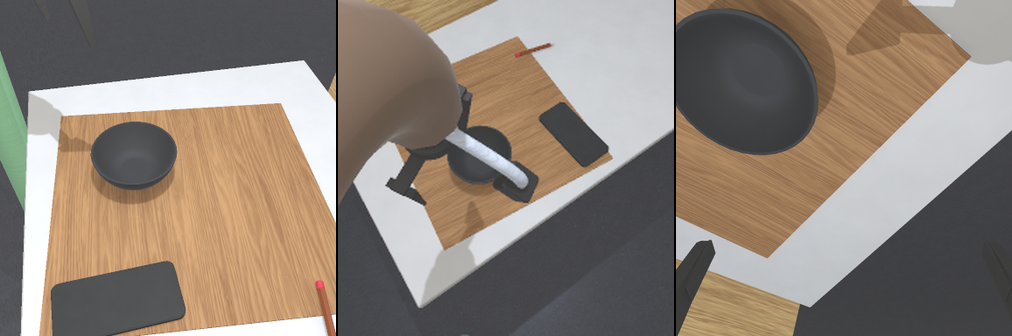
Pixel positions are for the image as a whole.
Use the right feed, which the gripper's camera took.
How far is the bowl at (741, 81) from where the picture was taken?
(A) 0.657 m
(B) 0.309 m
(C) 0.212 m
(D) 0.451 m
(B)
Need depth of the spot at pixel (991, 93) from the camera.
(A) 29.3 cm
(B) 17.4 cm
(A)
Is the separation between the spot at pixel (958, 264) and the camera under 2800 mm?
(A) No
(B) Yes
(B)
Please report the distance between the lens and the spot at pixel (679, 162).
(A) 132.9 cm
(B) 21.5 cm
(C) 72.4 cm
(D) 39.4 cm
(D)
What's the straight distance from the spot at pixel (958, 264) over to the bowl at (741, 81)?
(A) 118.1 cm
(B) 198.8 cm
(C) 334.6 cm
(B)
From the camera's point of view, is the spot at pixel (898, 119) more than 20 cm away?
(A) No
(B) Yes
(B)
